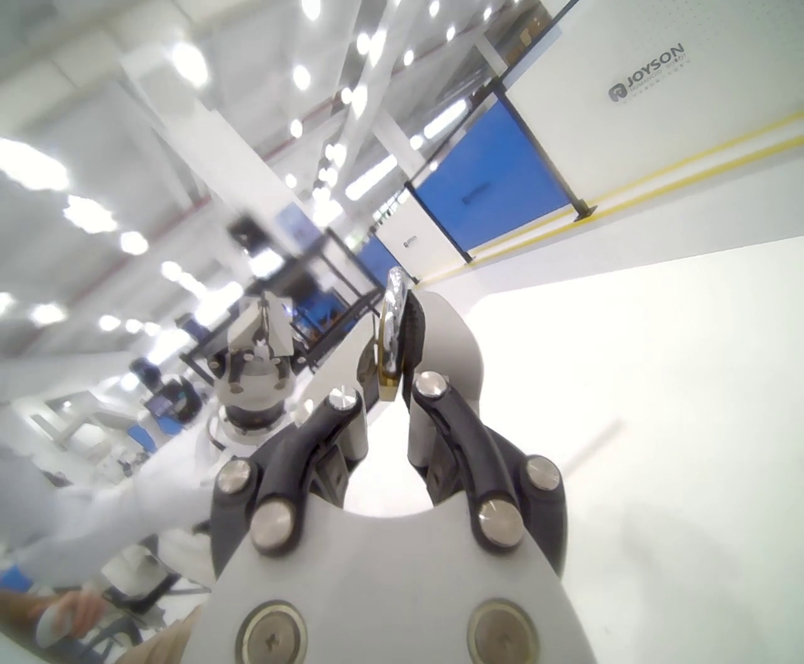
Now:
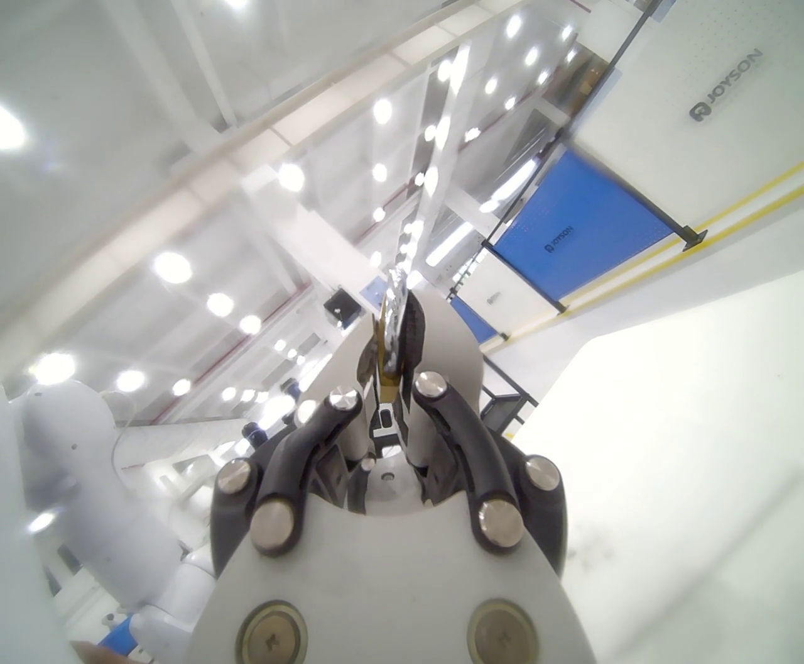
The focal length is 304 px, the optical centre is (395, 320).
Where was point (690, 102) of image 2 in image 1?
[612, 81]
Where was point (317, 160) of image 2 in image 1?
[225, 48]
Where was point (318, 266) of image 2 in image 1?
[220, 182]
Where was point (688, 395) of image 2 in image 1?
[547, 349]
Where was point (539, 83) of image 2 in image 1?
[483, 18]
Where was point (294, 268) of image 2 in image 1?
[189, 179]
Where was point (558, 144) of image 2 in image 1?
[490, 93]
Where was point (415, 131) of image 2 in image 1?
[347, 36]
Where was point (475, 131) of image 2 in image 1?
[411, 54]
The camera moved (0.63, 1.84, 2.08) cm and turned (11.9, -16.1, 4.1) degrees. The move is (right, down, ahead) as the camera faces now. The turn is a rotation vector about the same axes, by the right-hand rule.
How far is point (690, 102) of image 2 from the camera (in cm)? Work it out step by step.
Same point in image 1: (612, 81)
Lens distortion: too large to triangulate
Depth by eye ~ 144.0 cm
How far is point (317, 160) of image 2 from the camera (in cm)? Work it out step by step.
Same point in image 1: (225, 48)
Lens distortion: too large to triangulate
Depth by eye ~ 302.0 cm
